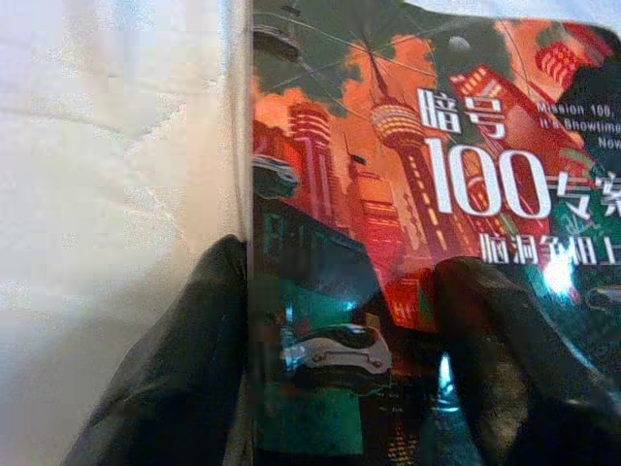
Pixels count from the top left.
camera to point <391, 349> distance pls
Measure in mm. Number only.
92

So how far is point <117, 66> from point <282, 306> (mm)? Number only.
85

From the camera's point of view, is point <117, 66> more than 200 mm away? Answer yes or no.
No

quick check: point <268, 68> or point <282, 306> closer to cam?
point <282, 306>

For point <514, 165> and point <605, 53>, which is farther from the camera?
point <605, 53>

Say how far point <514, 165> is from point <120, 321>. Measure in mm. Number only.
119

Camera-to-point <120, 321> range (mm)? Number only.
91

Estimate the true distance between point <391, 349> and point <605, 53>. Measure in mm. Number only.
139

